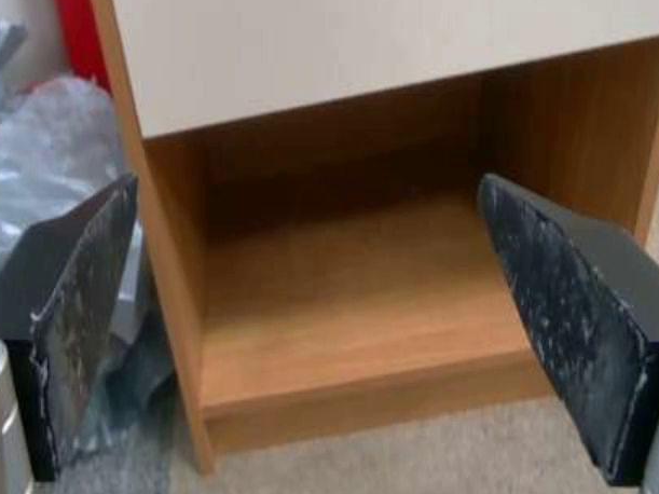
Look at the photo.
What distance is point (439, 270) from the camera at? -> Roughly 56.0 cm.
What is the Euclidean distance between point (468, 425) and point (180, 428)? -> Roughly 27.9 cm.
How far off is point (656, 433) from whoever took this picture? -> Roughly 9.6 cm.
How much greater is the camera distance to point (468, 425) than to point (36, 386)? -> Roughly 44.5 cm.
